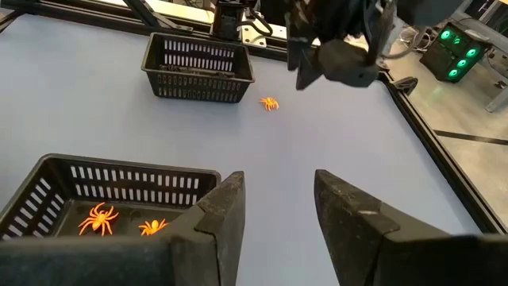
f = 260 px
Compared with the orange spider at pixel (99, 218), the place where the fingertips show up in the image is higher.
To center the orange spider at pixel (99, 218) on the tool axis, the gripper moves 0.15 metres to the left and 0.10 metres down.
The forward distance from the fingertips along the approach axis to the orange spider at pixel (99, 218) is 0.10 metres.
